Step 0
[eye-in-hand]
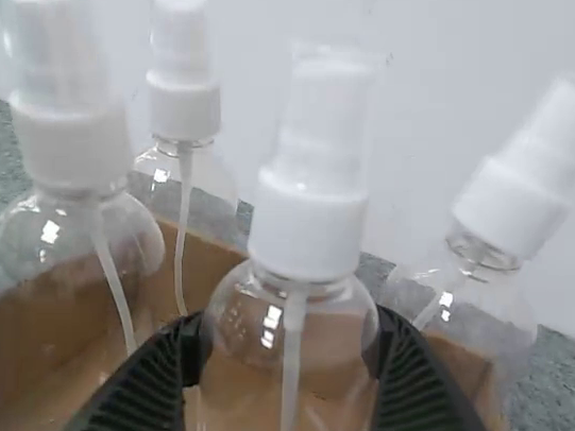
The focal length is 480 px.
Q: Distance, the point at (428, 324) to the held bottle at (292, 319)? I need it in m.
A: About 0.059 meters.
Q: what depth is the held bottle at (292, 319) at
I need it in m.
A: About 0.095 meters.
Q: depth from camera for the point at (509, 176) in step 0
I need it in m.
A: About 0.116 meters.
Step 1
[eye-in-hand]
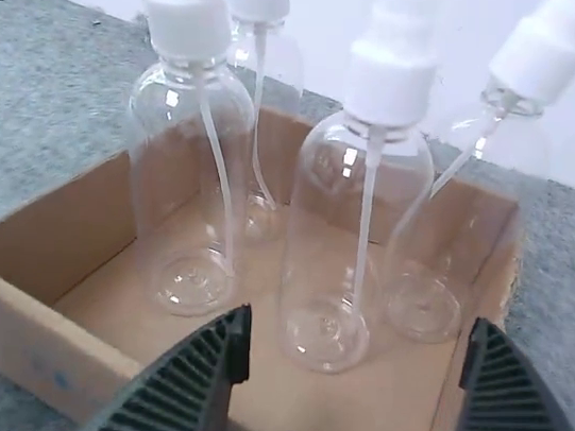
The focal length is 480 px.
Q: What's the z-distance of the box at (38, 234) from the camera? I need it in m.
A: About 0.176 meters.
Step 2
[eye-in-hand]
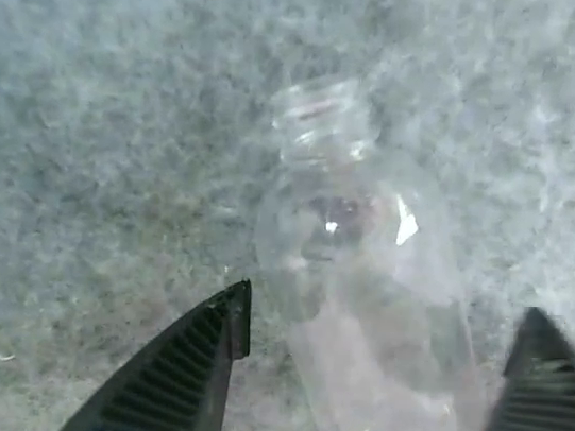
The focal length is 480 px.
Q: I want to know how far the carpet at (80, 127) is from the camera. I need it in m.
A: About 0.117 meters.
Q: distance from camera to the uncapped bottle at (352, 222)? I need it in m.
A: About 0.124 meters.
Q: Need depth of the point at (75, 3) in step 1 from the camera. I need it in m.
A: About 0.496 meters.
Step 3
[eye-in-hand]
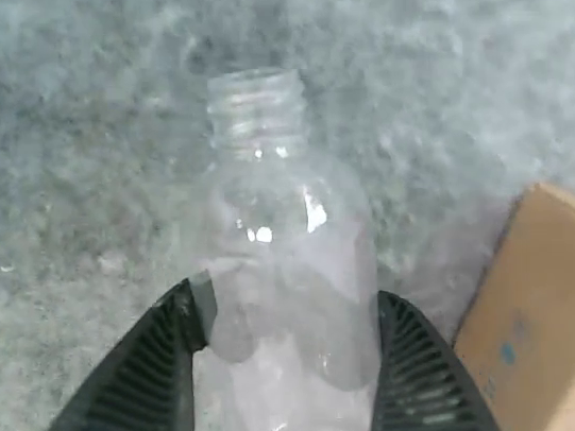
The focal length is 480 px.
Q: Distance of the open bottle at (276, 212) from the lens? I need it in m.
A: About 0.139 meters.
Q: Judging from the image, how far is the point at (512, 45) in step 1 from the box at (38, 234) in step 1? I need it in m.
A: About 0.171 meters.
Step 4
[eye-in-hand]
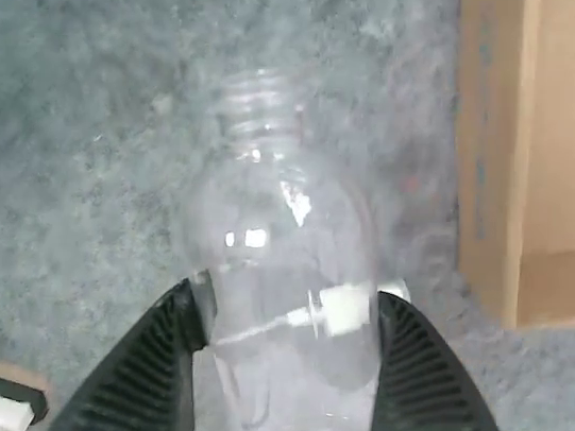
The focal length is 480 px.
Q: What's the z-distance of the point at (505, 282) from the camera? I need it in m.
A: About 0.187 meters.
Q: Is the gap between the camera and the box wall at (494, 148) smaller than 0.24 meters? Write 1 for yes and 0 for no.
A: 1
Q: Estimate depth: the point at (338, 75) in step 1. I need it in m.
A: About 0.388 meters.
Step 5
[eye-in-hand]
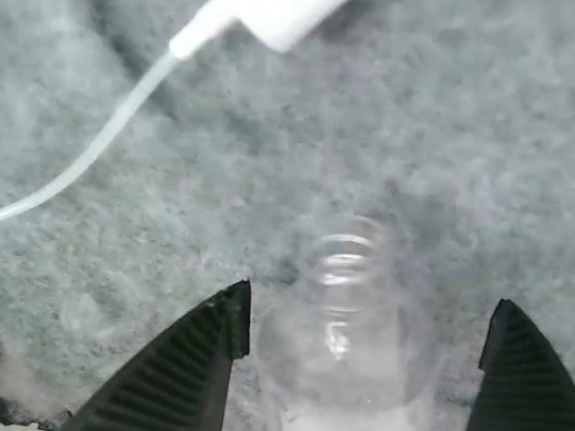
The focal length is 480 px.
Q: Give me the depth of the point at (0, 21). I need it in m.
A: About 0.117 meters.
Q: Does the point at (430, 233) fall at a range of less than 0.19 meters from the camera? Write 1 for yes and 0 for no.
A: 1
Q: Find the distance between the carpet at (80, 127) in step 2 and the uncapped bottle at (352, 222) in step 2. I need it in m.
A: About 0.070 meters.
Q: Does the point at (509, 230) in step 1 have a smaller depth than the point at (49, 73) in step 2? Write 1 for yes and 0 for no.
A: 0
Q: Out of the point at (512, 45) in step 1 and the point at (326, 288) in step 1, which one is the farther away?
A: The point at (326, 288) in step 1.
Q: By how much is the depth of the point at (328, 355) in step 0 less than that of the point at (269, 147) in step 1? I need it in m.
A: 0.141 meters.
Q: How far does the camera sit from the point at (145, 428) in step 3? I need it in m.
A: About 0.083 meters.
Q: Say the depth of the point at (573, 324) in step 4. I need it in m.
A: About 0.209 meters.
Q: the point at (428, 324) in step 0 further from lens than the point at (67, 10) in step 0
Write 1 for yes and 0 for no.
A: 1
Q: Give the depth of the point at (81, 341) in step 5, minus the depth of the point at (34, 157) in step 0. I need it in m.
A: 0.062 meters.
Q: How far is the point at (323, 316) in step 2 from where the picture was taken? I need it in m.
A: About 0.128 meters.
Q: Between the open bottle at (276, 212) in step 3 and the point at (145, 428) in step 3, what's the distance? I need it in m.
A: About 0.071 meters.
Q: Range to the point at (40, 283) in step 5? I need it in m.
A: About 0.155 meters.
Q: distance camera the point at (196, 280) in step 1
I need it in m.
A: About 0.219 meters.
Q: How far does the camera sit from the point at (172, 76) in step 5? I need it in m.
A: About 0.114 meters.
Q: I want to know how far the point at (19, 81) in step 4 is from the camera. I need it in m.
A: About 0.199 meters.
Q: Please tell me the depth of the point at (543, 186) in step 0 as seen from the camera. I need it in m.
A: About 0.114 meters.
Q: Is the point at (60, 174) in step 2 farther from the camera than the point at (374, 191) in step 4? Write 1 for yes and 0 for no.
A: 0
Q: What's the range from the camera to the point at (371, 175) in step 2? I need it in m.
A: About 0.131 meters.
